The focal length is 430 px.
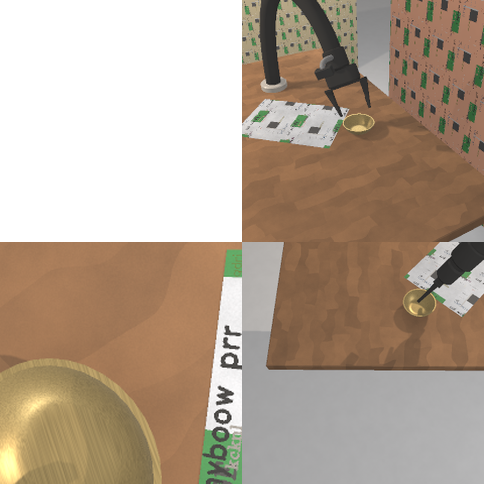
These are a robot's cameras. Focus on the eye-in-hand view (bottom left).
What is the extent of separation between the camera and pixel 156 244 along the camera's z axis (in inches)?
7.65

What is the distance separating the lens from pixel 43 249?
0.677ft

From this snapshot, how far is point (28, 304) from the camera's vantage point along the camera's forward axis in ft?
0.685

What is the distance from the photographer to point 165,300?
194 millimetres

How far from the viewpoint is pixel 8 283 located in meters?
0.211

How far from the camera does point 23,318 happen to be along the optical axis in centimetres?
21.0

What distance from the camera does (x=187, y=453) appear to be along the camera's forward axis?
0.637ft

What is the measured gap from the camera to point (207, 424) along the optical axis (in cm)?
19.2
